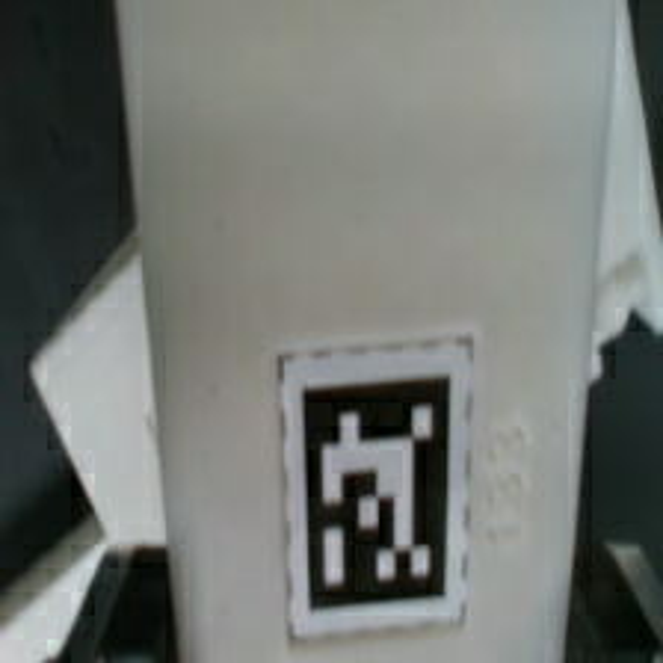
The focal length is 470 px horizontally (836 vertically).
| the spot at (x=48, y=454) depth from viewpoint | 248 mm |
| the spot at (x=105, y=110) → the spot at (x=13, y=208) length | 55 mm |
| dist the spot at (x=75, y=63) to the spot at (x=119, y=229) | 45 mm |
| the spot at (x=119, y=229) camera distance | 225 mm |
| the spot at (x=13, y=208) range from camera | 224 mm |
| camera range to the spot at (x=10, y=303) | 234 mm |
